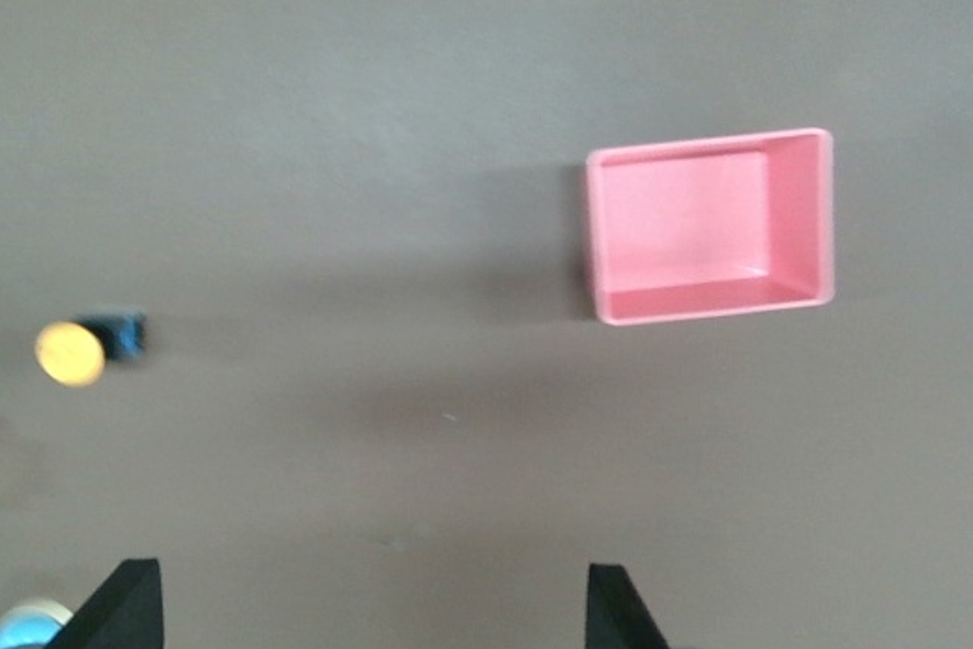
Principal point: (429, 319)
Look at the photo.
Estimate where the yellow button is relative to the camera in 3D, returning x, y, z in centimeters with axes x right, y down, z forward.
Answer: (-22.5, 2.1, 45.2)
